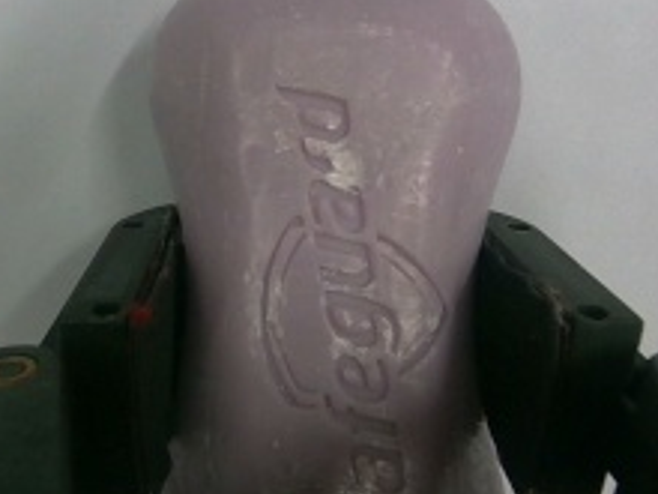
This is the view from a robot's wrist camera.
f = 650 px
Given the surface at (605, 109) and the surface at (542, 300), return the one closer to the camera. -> the surface at (542, 300)
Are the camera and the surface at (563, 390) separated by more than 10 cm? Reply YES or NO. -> NO
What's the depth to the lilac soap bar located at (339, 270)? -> about 7.9 cm
